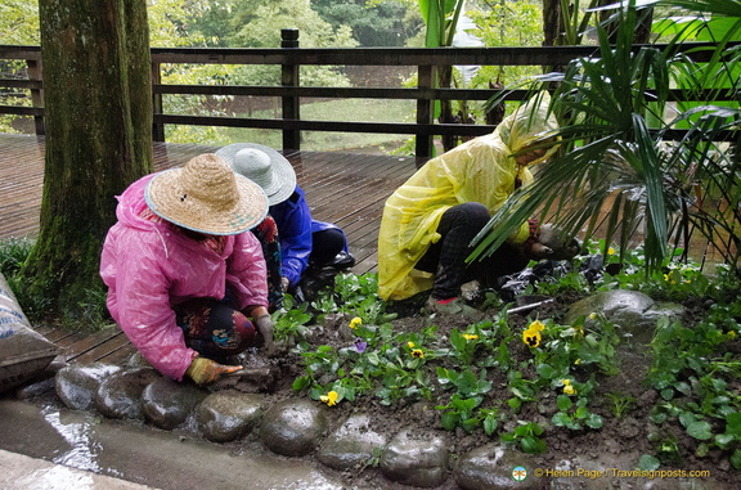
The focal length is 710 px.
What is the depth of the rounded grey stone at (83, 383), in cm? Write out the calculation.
Opposite edges: (58, 370), (120, 370)
True span: about 25.5 cm
Apparent span = 120 - 58 = 62 px
Depth = focal length * true span / apparent span = 710 * 25.5 / 62 = 292.0 cm
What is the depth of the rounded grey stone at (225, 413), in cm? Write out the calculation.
Opposite edges: (195, 412), (262, 412)
True span: about 25.2 cm
Apparent span = 262 - 195 = 67 px
Depth = focal length * true span / apparent span = 710 * 25.2 / 67 = 267.0 cm
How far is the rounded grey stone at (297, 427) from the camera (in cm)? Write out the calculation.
Opposite edges: (259, 429), (326, 429)
True span: about 23.8 cm
Apparent span = 326 - 259 = 67 px
Depth = focal length * true span / apparent span = 710 * 23.8 / 67 = 252.2 cm
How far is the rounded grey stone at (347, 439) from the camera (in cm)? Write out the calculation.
Opposite edges: (320, 462), (369, 417)
True span: about 22.8 cm
Apparent span = sqrt((369 - 320)^2 + (462 - 417)^2) = 67 px
Depth = focal length * true span / apparent span = 710 * 22.8 / 67 = 241.6 cm
